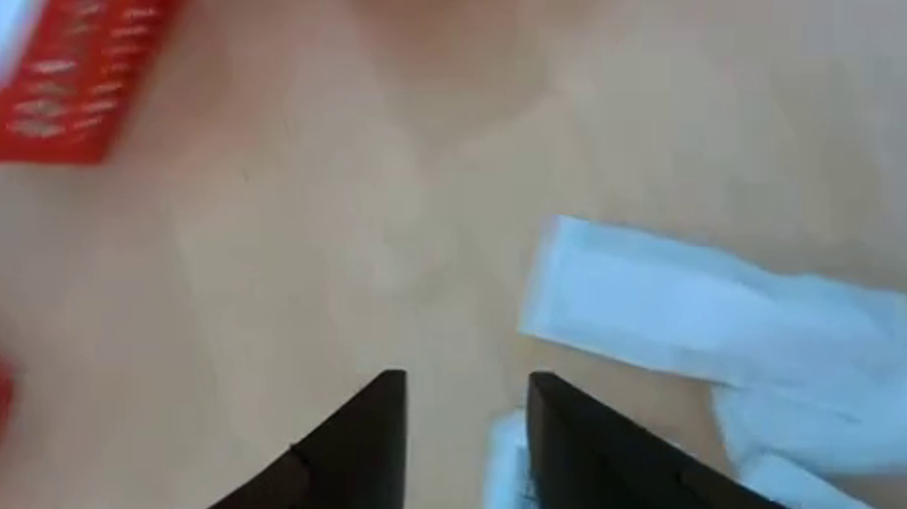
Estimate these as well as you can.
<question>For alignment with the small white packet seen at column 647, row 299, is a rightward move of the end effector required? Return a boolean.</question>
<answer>True</answer>
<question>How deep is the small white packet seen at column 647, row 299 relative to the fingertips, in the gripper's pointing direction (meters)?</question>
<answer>0.074 meters</answer>
